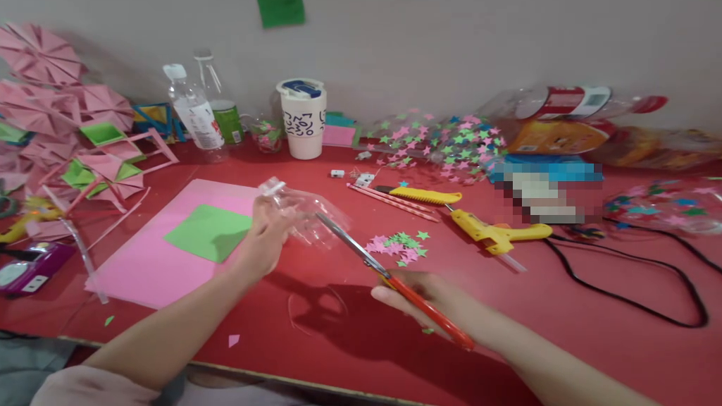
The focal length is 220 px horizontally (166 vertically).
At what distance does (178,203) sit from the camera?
1.171 feet

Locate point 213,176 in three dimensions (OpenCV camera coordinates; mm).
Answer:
(-315, -78, 426)

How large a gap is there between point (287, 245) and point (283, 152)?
323 millimetres

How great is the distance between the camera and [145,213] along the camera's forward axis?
12.90 inches

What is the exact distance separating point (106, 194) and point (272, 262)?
0.391 m

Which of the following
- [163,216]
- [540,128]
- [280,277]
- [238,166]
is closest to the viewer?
[280,277]

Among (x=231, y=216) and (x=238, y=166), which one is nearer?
(x=231, y=216)

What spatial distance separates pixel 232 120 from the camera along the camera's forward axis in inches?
17.13

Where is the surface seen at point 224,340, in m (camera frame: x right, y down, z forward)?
(-0.160, 0.219, 0.218)

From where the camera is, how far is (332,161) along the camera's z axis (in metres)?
0.521

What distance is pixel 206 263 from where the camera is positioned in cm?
29.3

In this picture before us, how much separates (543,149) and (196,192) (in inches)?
27.33

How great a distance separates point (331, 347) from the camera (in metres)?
0.242

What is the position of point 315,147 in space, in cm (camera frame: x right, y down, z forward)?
(-10.1, -15.9, 49.5)

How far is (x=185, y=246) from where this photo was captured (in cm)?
29.7

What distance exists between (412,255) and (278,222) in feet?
0.749

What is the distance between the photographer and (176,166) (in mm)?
435

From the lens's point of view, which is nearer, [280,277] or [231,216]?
[280,277]

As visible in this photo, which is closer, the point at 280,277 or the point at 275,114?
the point at 280,277

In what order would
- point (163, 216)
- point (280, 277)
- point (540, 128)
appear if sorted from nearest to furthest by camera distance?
point (280, 277) → point (163, 216) → point (540, 128)

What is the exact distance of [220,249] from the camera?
31.2 cm

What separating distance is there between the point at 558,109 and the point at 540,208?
0.219 m

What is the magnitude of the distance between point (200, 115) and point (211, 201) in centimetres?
20.5
